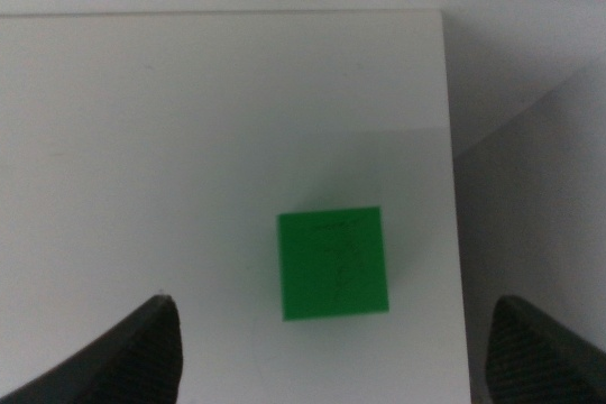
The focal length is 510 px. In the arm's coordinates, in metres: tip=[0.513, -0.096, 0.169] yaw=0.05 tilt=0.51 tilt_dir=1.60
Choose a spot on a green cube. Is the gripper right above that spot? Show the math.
Green cube: at (331, 264)
Going straight down, the gripper lands at: (318, 309)
Gap right in the picture ≈ 0.006 m
Gap up in the picture ≈ 0.021 m
Picture right, in the arm's axes = (cos(yaw), sin(yaw)) = (cos(0.05), sin(0.05)) = (0.999, 0.050)
Picture up, in the arm's axes = (-sin(yaw), cos(yaw)) = (-0.050, 0.999)
Move = gap right × picture right + gap up × picture up = 0.006 × (0.999, 0.050) + 0.021 × (-0.050, 0.999) = (0.005, 0.021) m
Goal = tip + move = (0.513, -0.096) + (0.005, 0.021) = (0.518, -0.075) m
Length of the move = √(0.005² + 0.021²) = 0.022 m
Lined up (within 0.02 m)? 0.022 ≥ 0.02, so no
